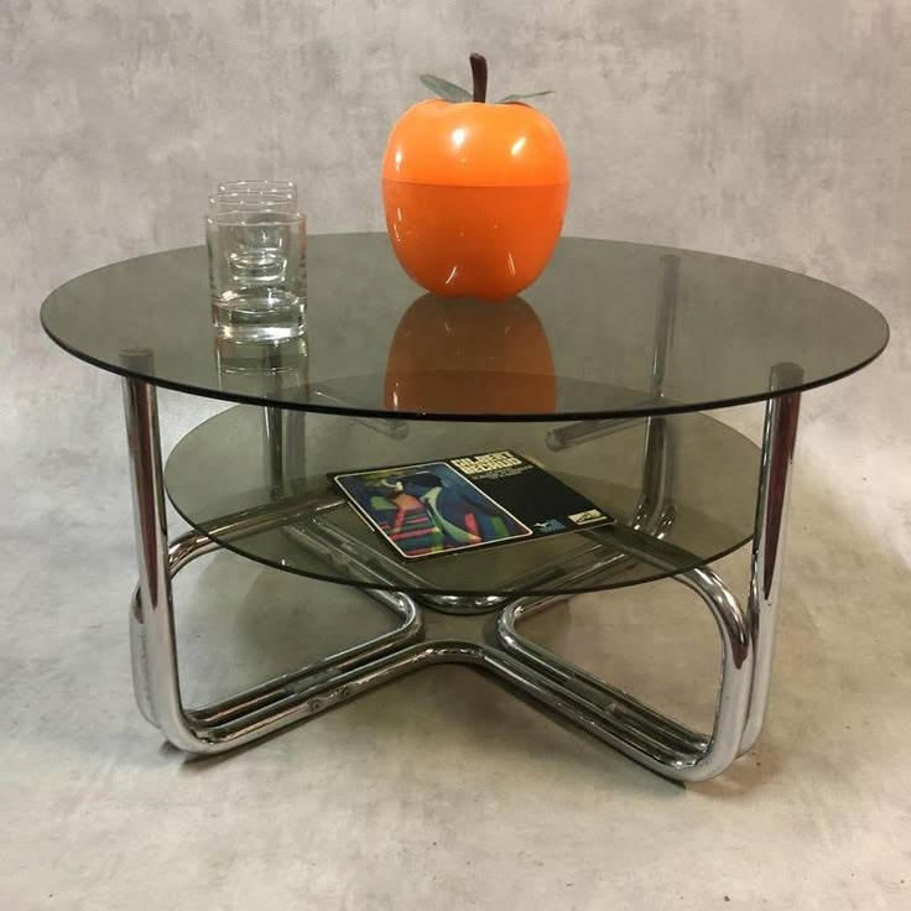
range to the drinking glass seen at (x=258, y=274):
60.7 in.
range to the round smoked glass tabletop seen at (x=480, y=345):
58.9 in.
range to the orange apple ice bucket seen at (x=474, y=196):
60.9 in.
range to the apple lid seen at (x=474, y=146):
60.5 in.
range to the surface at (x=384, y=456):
69.8 in.
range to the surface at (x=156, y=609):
58.6 in.
